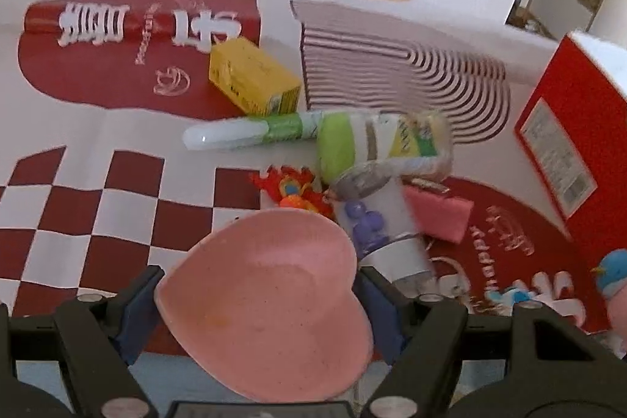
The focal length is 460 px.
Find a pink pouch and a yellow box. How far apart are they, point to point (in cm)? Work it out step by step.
Pink pouch: pixel (439, 211), depth ≈ 24.9 cm
Yellow box: pixel (253, 75), depth ≈ 30.9 cm
Gap across the image ≈ 13.9 cm
Depth gap = 30.9 - 24.9 = 6.0 cm
Straight-line distance = √(gap across the image² + depth gap²) = √(13.9² + 6.0²) = 15.1 cm
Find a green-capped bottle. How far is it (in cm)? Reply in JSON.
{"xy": [387, 141], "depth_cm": 26.0}
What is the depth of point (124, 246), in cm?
23.0
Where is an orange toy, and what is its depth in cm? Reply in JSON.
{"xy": [290, 187], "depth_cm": 26.3}
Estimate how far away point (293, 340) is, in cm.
11.9
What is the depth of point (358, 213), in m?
0.245
